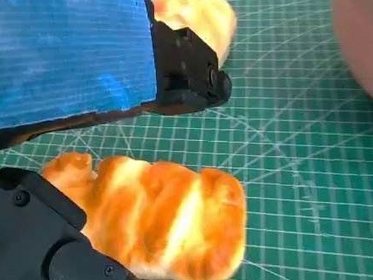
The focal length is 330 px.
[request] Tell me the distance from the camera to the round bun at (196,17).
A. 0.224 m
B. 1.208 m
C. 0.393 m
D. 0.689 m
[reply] A. 0.224 m
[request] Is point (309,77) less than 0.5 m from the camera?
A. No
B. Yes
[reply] B. Yes
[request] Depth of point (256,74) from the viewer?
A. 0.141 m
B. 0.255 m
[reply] B. 0.255 m
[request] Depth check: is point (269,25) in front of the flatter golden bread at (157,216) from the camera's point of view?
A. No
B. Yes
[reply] A. No
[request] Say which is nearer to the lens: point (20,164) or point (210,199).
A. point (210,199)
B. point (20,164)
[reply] A. point (210,199)
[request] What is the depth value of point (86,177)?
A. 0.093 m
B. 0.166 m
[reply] B. 0.166 m
